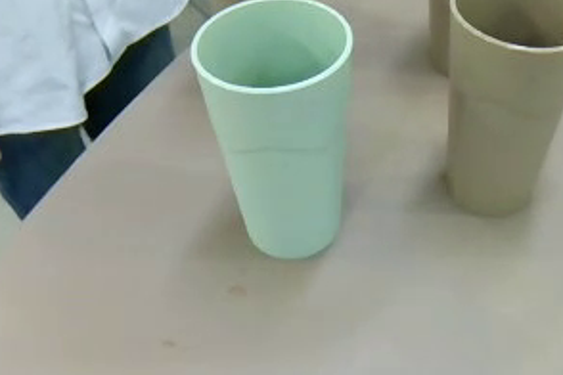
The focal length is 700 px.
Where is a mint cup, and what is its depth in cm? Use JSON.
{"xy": [274, 56], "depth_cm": 41.3}
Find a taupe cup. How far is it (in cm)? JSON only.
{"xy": [519, 27], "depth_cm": 44.0}
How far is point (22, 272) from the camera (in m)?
0.470
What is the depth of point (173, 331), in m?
0.445
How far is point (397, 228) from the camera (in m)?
0.493
